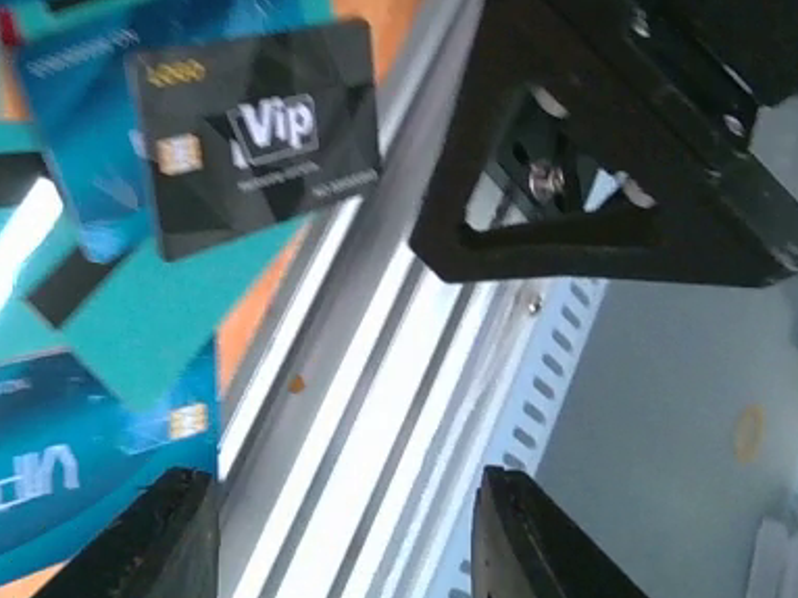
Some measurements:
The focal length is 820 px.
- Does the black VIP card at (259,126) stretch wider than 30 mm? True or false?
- True
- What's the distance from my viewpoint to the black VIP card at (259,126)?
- 22.6 cm
